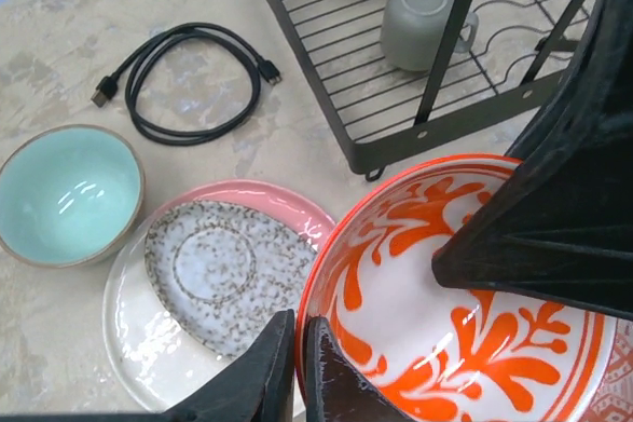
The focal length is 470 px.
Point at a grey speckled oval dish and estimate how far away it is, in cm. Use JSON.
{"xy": [230, 260], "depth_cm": 38.4}
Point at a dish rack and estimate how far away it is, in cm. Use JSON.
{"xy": [398, 111], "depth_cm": 43.3}
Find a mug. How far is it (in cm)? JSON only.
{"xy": [416, 12], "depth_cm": 38.4}
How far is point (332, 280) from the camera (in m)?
0.160
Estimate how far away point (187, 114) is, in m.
0.447
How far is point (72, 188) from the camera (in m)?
0.387
